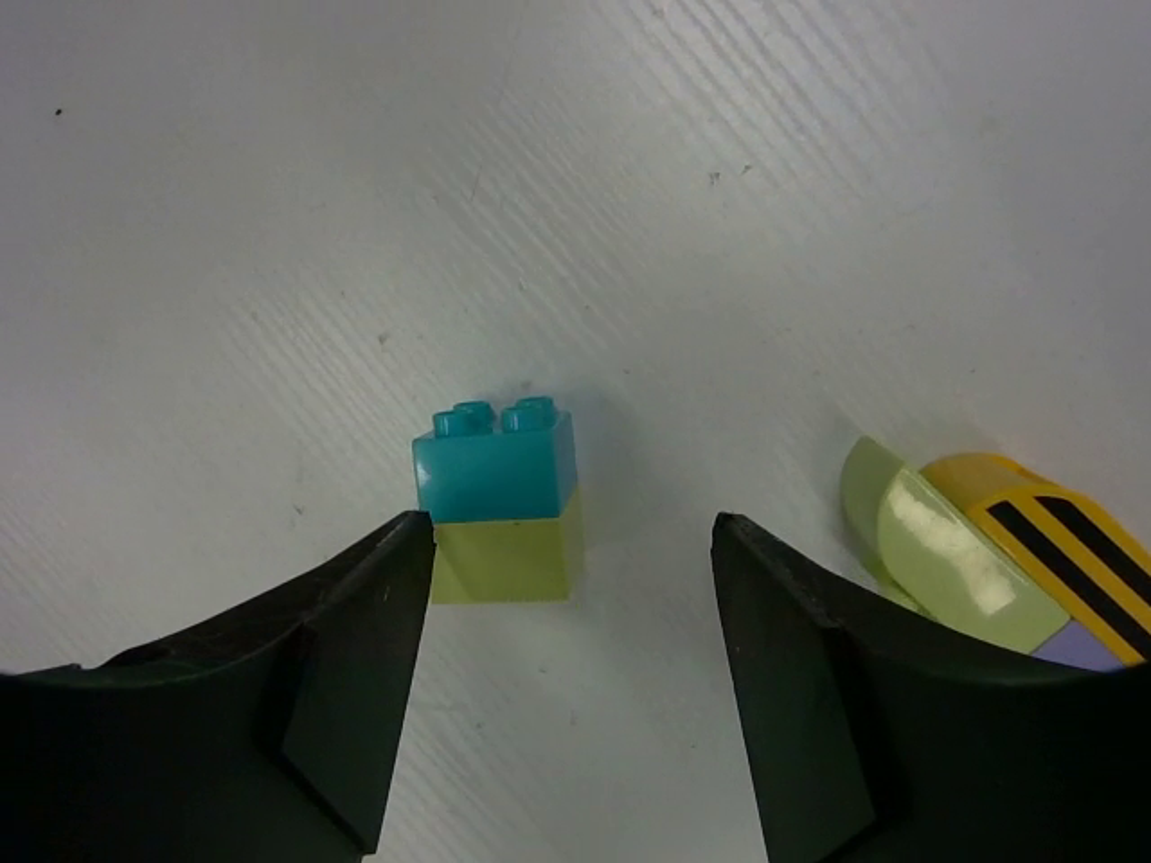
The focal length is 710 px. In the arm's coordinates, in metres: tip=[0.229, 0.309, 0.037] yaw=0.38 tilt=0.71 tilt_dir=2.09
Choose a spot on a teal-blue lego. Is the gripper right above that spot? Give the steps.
Teal-blue lego: at (481, 471)
Spot straight below the gripper: (573, 518)
Offset right in the image ≈ -0.019 m
Offset up in the image ≈ 0.011 m
Image right, in the arm's axes = (cos(yaw), sin(yaw)) = (cos(0.38), sin(0.38)) = (0.929, 0.371)
Image up, in the arm's axes = (-sin(yaw), cos(yaw)) = (-0.371, 0.929)
Move = offset right * image right + offset up * image up = -0.019 * (0.929, 0.371) + 0.011 * (-0.371, 0.929) = (-0.022, 0.003) m
Target = tip + move = (0.229, 0.309) + (-0.022, 0.003) = (0.207, 0.312) m
Length of the move = sqrt((-0.022)^2 + 0.003^2) = 0.022 m
Lined up (within 0.02 m)? 0.022 >= 0.02, so no
